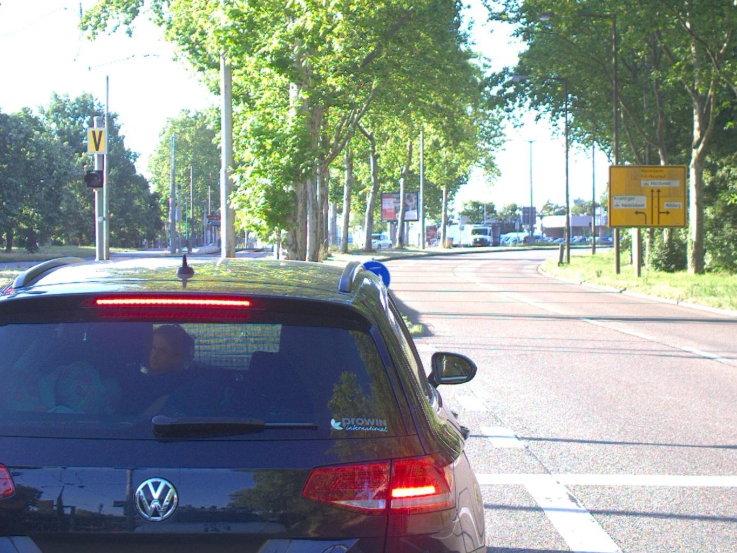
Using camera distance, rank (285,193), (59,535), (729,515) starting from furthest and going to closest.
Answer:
(285,193)
(729,515)
(59,535)

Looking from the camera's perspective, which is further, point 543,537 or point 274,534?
point 543,537

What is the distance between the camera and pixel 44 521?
15.5 ft

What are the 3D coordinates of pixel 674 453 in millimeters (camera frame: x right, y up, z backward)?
(2231, -1283, -13533)

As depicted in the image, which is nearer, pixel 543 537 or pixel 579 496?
pixel 543 537

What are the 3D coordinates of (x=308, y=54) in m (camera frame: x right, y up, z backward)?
(-1.35, 4.93, -41.26)

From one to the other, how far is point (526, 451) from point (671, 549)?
4.13 meters

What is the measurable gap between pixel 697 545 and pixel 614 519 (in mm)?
927

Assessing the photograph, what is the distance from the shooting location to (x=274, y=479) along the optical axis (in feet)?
15.6

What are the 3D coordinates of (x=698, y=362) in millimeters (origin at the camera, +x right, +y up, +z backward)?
(4315, -1114, -24286)

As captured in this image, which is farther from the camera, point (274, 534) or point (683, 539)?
point (683, 539)

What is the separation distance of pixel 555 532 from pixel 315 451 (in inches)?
204

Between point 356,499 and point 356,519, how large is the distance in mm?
55

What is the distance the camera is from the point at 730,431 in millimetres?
15219

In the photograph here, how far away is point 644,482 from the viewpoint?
1181cm

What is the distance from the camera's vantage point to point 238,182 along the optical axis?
1684 inches

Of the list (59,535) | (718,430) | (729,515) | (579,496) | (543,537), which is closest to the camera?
(59,535)

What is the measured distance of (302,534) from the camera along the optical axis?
470 centimetres

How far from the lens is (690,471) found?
40.9ft

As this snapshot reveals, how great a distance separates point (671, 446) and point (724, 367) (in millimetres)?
9518

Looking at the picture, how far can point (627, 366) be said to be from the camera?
2307 centimetres

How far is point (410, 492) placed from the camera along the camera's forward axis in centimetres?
484

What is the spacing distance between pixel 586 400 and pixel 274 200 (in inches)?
905
